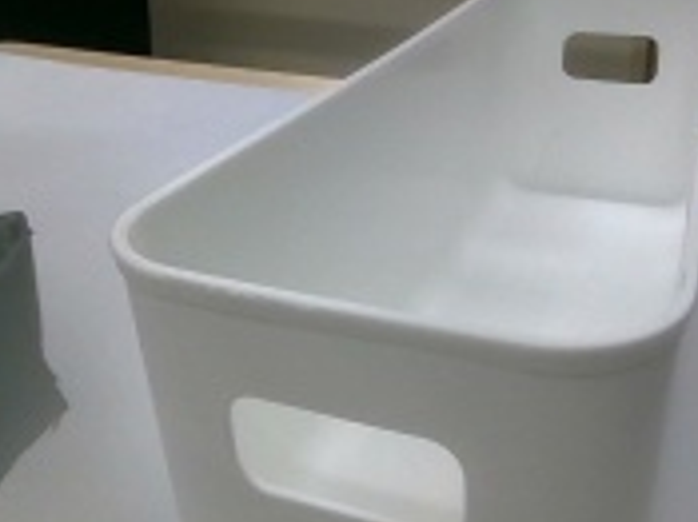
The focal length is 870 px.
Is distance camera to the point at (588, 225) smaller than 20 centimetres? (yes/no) no
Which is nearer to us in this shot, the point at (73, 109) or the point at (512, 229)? point at (512, 229)
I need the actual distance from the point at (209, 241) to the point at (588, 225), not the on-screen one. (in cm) 22.0
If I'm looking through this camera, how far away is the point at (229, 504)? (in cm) 16.6
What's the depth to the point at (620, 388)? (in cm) 12.1
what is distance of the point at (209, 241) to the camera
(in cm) 18.4
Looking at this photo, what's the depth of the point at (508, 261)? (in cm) 33.8
